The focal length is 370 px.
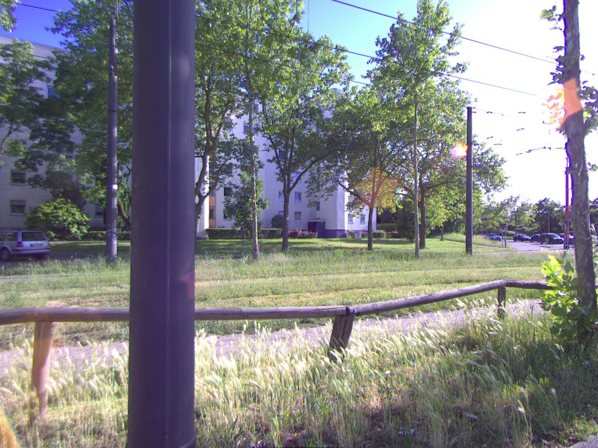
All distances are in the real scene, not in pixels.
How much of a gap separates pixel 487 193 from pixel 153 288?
3356cm

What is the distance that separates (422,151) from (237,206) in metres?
19.9

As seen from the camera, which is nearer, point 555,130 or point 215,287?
point 555,130

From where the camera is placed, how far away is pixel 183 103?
197cm

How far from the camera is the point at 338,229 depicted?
5186 cm

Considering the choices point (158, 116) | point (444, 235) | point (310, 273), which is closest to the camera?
point (158, 116)

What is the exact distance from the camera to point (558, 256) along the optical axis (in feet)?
14.0

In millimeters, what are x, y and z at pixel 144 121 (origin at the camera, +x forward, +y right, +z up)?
(1800, -745, 477)

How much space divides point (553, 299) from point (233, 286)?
606 cm

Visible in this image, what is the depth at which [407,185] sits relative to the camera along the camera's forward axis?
3682cm

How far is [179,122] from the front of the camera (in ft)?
6.29

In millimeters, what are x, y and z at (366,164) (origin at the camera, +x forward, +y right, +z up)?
(36691, 6776, 5743)

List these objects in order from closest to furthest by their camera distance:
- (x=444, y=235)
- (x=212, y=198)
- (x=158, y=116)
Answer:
(x=158, y=116) → (x=212, y=198) → (x=444, y=235)

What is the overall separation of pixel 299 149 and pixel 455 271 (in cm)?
1977

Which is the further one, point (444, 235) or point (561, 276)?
point (444, 235)

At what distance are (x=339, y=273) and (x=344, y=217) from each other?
47.5m

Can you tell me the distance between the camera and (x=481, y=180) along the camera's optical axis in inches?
1357

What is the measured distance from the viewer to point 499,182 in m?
31.7

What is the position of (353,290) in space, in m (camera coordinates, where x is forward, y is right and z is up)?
(8.23, 1.22, -1.43)

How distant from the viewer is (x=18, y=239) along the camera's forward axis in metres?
17.6

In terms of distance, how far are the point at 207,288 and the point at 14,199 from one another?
3728 centimetres

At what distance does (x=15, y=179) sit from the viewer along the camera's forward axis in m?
35.7

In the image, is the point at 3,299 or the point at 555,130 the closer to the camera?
the point at 555,130
